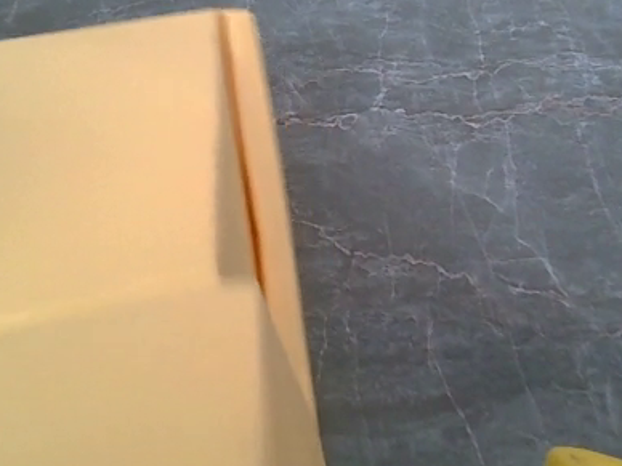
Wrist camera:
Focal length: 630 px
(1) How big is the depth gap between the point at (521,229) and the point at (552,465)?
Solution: 7.8 centimeters
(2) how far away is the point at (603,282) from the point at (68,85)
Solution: 13.4 centimeters
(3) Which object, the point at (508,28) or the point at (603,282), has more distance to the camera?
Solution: the point at (508,28)
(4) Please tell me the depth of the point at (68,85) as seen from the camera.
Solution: 13.1 centimeters
